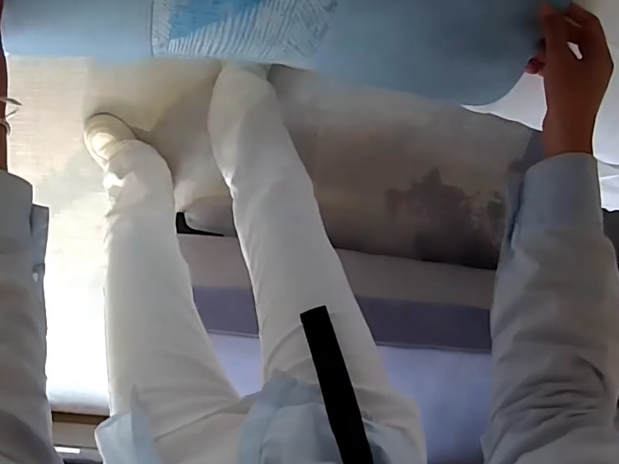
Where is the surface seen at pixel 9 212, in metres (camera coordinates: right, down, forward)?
(-0.202, -0.019, 0.302)

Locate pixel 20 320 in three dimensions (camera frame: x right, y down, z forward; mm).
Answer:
(-188, 54, 288)

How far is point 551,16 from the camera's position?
37.9 centimetres

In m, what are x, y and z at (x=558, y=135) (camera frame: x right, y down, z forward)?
(0.198, -0.081, 0.358)

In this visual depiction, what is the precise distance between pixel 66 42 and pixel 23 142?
2.799 feet

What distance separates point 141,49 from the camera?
0.406 meters

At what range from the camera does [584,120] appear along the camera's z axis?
35.8 centimetres

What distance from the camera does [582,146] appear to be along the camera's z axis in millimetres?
353

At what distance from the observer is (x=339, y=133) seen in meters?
1.162

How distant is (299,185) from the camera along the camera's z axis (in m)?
0.752

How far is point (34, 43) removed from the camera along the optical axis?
37.5 centimetres

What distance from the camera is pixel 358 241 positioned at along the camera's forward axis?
138.4 cm

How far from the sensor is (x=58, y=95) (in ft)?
3.224

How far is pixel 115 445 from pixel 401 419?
30.7 cm
